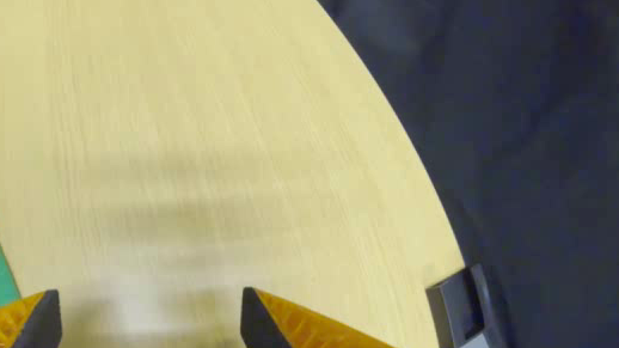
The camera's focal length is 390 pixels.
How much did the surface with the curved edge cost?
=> The photo doesn't show what it cost, so I can't tell.
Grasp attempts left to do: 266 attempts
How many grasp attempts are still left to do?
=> 266 attempts
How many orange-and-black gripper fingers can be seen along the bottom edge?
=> Two fingers
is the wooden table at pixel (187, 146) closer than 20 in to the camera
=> yes
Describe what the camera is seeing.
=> The view looks down on a pale wood-grain surface with a curved edge, and dark fabric-like material lies beyond it. Parts of a gripper show at the bottom, a bit of green appears at the left edge, and a black and grey object sits at the lower right.
